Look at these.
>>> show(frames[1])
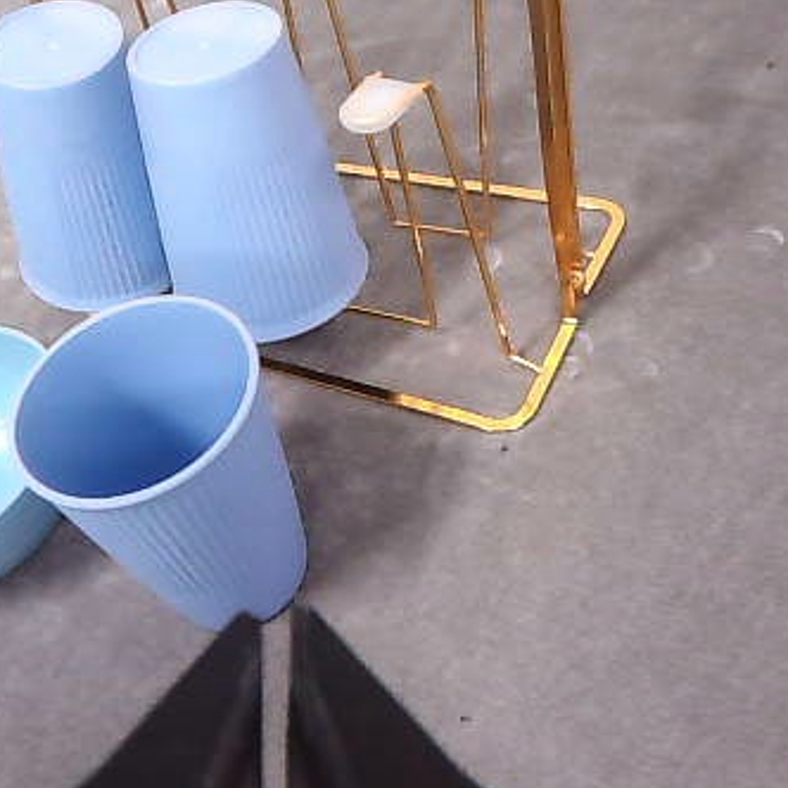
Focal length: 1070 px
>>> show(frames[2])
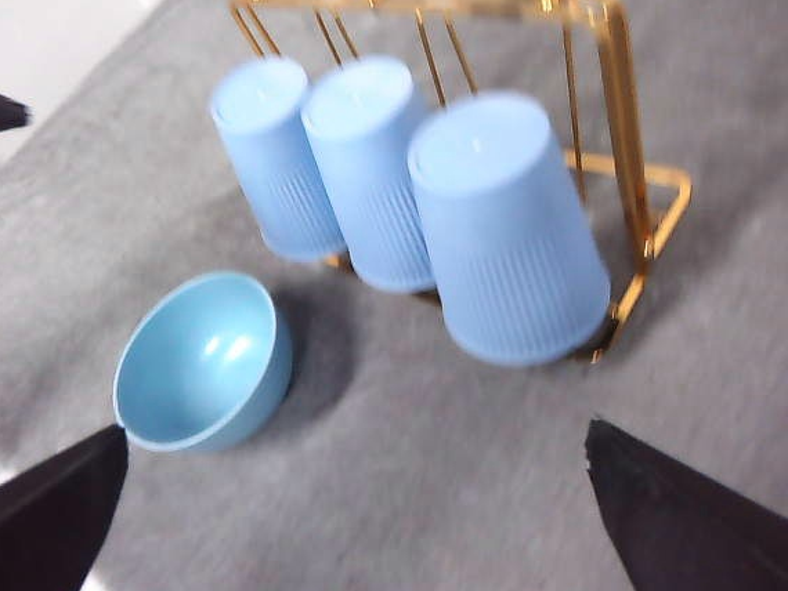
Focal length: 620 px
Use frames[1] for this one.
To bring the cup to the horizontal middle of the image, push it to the right.
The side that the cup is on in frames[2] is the right.
